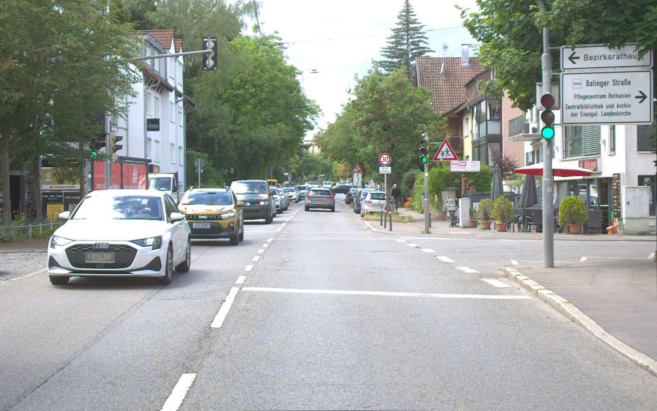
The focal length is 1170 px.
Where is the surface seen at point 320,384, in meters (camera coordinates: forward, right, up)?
(9.22, -0.04, -1.43)

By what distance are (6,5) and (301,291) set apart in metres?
14.4

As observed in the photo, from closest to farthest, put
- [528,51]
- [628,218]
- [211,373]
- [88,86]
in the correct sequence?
1. [211,373]
2. [528,51]
3. [88,86]
4. [628,218]

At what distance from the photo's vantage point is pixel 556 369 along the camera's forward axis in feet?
34.3

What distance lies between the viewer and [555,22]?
20305 mm

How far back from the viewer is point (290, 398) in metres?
8.56

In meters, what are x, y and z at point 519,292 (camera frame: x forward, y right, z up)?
(17.97, 2.97, -1.38)

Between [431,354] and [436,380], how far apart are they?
1377 millimetres

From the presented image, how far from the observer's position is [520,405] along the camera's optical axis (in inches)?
341

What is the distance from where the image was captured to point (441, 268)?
22.8 metres

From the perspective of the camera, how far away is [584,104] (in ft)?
68.1

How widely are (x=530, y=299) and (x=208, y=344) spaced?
22.2 feet

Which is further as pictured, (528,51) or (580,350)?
(528,51)

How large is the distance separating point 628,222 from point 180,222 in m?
24.2

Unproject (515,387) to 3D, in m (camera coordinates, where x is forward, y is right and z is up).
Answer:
(9.36, 1.51, -1.48)

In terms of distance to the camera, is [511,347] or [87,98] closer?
[511,347]

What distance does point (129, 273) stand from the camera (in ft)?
56.7

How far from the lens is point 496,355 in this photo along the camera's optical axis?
1110 cm

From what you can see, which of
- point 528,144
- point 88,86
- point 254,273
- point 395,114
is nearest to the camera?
point 254,273

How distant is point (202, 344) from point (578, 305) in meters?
5.63

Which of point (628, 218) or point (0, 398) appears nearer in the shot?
point (0, 398)

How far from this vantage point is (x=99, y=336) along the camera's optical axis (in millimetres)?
11976

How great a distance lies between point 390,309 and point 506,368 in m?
4.56
